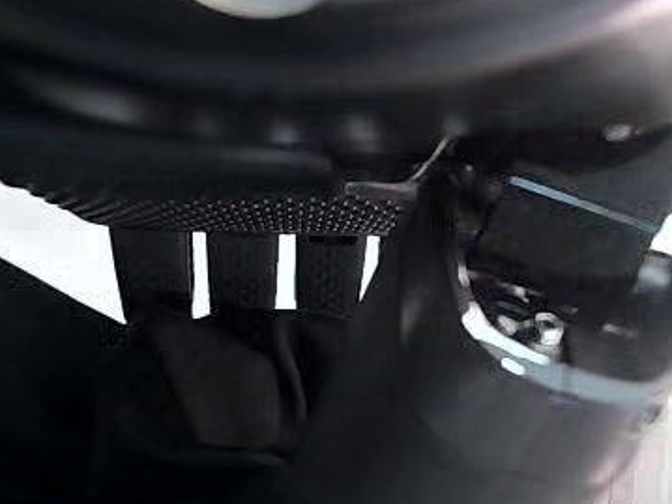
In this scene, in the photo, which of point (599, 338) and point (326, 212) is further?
point (326, 212)

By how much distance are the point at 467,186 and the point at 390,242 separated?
0.011 m

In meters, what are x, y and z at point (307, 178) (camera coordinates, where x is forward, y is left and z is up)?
(0.069, 0.003, 0.008)

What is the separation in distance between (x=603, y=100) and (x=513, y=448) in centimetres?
3.4

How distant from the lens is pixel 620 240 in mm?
64

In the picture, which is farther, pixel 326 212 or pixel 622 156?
pixel 326 212

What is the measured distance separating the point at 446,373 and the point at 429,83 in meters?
0.028

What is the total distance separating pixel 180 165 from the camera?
0.065 m

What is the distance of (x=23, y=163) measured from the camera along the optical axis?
63 millimetres

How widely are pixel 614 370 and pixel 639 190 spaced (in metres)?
0.019

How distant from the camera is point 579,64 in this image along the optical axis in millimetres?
51

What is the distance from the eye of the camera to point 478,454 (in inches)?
2.35

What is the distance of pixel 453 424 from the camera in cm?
5.9

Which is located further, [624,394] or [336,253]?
[336,253]

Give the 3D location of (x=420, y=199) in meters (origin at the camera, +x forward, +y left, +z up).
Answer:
(0.069, -0.010, 0.006)

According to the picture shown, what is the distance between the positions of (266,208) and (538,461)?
5.4 centimetres

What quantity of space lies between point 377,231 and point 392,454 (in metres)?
0.046

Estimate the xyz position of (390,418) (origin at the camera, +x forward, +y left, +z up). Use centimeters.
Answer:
(6.4, -0.6, -1.9)

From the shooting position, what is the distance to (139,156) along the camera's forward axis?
6.2 centimetres

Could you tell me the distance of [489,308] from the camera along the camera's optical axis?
6.2 cm

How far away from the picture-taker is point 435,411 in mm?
60
